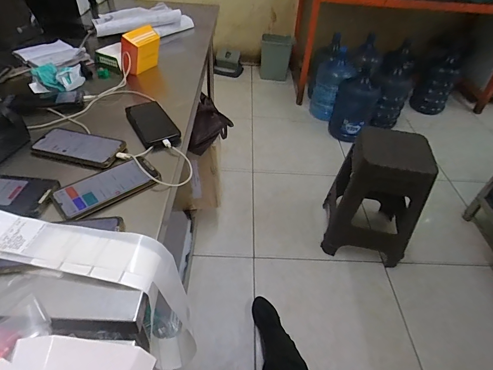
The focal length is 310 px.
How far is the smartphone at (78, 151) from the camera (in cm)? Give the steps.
Edges: (33, 143), (115, 159)
True size across the line of sight ≈ 17.0 cm
Size in pixels = √((115 − 33)² + (159 − 143)²) = 84 px
Distance = focal length × true size ÷ size in pixels = 310 × 17.0 ÷ 84 = 62.7 cm
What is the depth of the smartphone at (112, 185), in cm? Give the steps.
Edges: (56, 210), (154, 168)
True size across the line of sight ≈ 18.9 cm
Size in pixels = √((154 − 56)² + (210 − 168)²) = 107 px
Distance = focal length × true size ÷ size in pixels = 310 × 18.9 ÷ 107 = 54.8 cm
